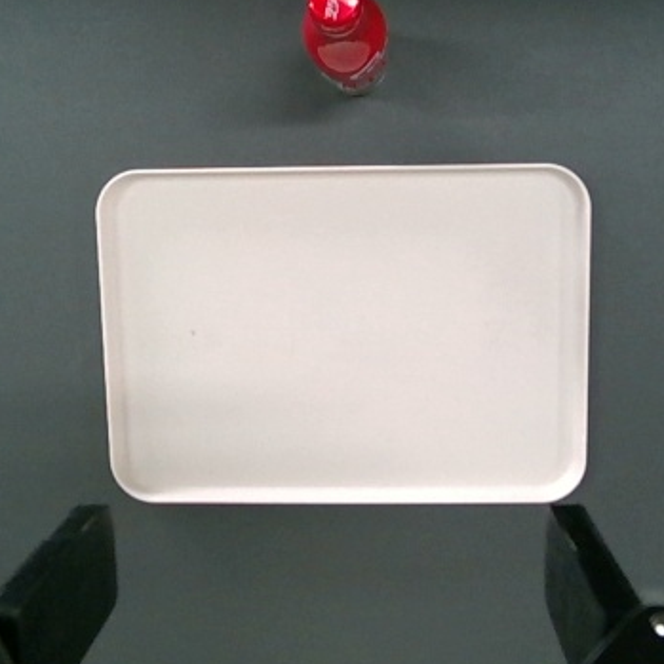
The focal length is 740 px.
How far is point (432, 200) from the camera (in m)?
0.56
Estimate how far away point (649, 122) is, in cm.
55.2
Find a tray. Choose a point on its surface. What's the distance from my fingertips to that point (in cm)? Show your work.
Where the fingertips would meet: at (322, 517), depth ≈ 15.5 cm
Tray: at (328, 332), depth ≈ 57.3 cm
Ahead = object depth - fingertip depth = 57.3 - 15.5 = 41.8 cm
Right of the fingertips ≈ -2.1 cm
Down from the fingertips ≈ -0.2 cm
Total distance = √(ahead² + right² + down²) = √(41.8² + (-2.1)² + (-0.2)²) = 41.9 cm
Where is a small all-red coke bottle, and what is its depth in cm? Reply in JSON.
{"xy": [345, 31], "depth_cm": 41.5}
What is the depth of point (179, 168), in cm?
56.2
